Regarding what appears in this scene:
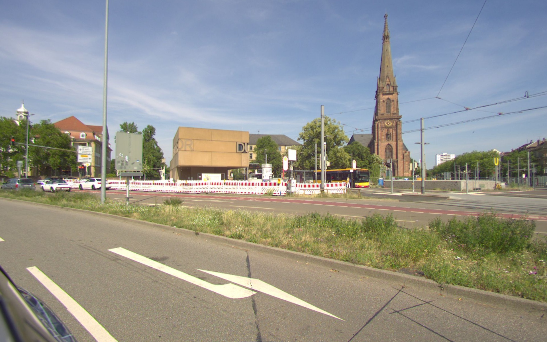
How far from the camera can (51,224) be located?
29.8 ft

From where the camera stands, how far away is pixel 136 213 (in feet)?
35.8

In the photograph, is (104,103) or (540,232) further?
(104,103)

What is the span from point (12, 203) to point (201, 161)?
783 inches

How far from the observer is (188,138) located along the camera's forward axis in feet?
116

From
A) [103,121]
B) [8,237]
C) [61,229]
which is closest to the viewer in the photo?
[8,237]

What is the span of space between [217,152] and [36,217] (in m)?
26.4

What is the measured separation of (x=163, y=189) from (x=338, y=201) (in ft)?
66.5

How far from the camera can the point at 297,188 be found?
2223 centimetres

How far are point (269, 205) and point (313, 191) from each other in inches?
263

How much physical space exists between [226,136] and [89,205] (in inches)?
968

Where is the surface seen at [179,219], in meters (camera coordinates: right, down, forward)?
(-2.99, 1.59, 9.48)

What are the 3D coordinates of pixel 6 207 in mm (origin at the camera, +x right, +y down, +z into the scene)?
(-13772, 1919, 14901)

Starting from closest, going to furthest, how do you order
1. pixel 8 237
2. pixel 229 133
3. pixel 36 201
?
1. pixel 8 237
2. pixel 36 201
3. pixel 229 133

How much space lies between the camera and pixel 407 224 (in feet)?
30.9

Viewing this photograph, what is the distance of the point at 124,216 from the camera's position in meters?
9.60

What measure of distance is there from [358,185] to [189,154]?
23.4m

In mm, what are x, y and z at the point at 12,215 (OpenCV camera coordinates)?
(-10309, 1783, 11393)

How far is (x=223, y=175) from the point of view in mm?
40996

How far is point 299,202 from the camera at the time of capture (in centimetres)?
1691

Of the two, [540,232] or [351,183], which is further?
[351,183]

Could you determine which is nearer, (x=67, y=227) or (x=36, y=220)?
(x=67, y=227)

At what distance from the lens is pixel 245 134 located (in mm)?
38227
